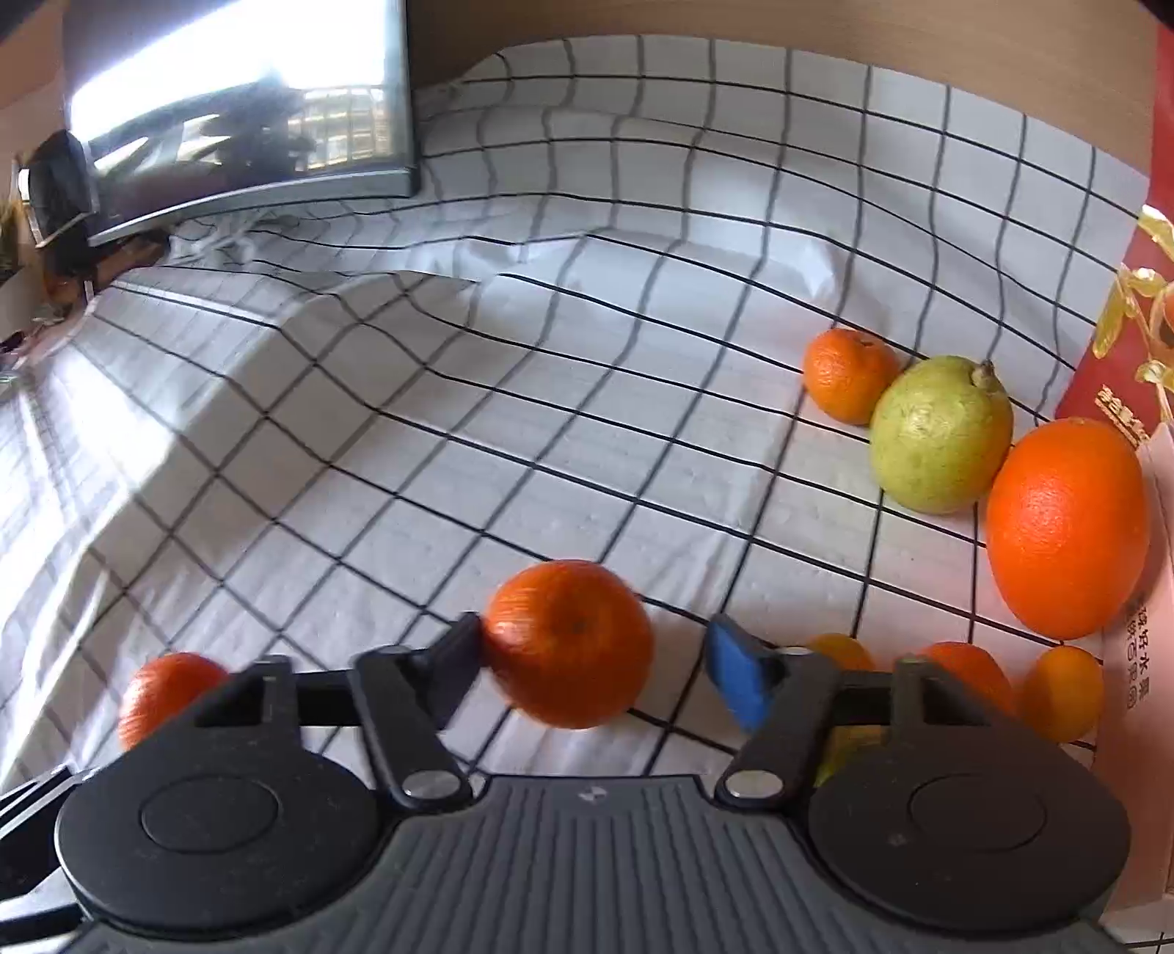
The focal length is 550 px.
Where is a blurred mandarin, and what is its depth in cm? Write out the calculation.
Pixel: (569, 643)
Edge pixels: (495, 681), (644, 607)
Size in pixels = √((644 - 495)² + (681 - 607)²) = 166 px
Physical size ≈ 4.5 cm
Distance from the camera = focal length · physical size / size in pixels = 550 · 4.5 / 166 = 14.9 cm
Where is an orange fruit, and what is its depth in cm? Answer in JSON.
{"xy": [166, 694], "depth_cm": 10.3}
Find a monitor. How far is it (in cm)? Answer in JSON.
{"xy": [243, 111], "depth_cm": 24.8}
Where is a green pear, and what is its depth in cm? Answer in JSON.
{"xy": [940, 437], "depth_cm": 16.4}
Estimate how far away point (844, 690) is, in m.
0.08
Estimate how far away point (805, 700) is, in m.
0.07
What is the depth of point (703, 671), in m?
0.17
